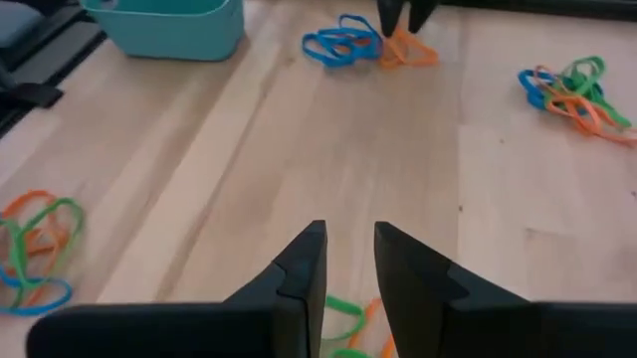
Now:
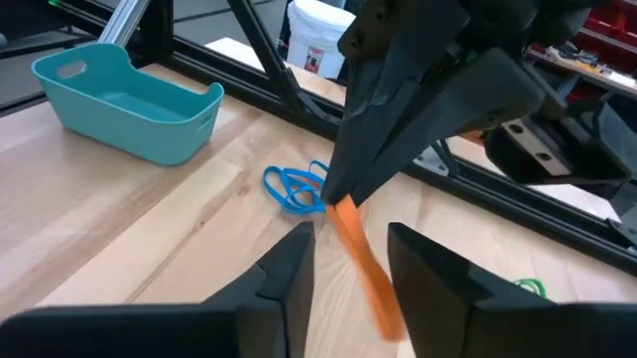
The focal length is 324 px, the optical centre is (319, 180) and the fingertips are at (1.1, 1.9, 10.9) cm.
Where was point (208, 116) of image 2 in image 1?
[236, 3]
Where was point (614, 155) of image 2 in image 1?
out of view
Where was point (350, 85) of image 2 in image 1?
out of view
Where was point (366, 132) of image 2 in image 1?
out of view
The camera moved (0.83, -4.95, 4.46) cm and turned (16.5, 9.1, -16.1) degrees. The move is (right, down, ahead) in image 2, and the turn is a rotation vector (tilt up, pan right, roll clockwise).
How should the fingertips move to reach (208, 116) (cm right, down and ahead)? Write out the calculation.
In image 1: (236, 3)
Lens distortion: small, but there's too little parallax to triangulate reliably
Estimated depth: about 32.5 cm
Right of the camera = (x - centre x) * depth / focal length = (208 - 319) * 32.5 / 324 = -11.1 cm
Down from the camera = (y - centre y) * depth / focal length = (116 - 180) * 32.5 / 324 = -6.4 cm
From the fingertips = (right, down, depth) - fingertips = (-11.1, -6.4, 32.5) - (1.1, 1.9, 10.9) = (-12.2, -8.3, 21.6) cm
Would the fingertips close on that exact spot? no
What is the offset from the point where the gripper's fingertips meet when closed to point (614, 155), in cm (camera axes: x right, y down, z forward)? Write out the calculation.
In image 1: out of view, so can't triangulate
Estimated depth: about 12.4 cm
Right of the camera = (x - centre x) * depth / focal length = (614 - 319) * 12.4 / 324 = 11.3 cm
Down from the camera = (y - centre y) * depth / focal length = (155 - 180) * 12.4 / 324 = -1.0 cm
From the fingertips = (right, down, depth) - fingertips = (11.3, -1.0, 12.4) - (1.1, 1.9, 10.9) = (10.2, -2.9, 1.5) cm
Would the fingertips close on that exact spot? no
